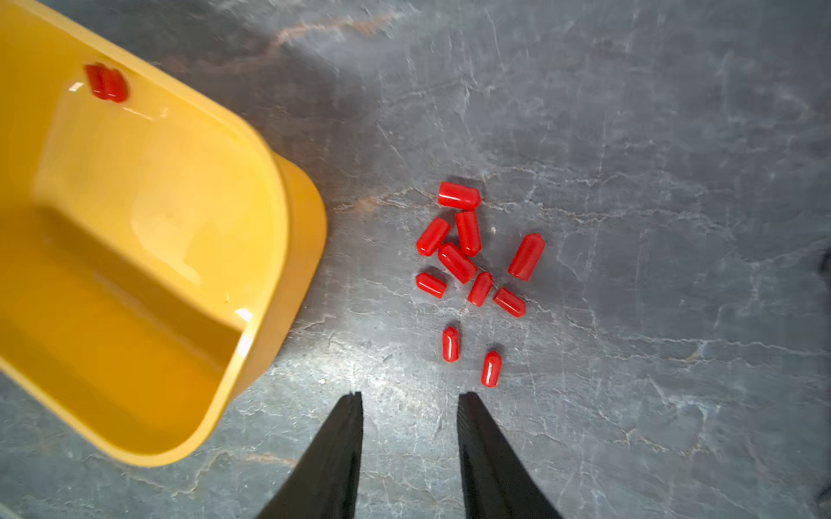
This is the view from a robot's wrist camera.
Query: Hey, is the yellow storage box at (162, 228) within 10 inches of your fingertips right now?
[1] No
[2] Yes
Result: [2] Yes
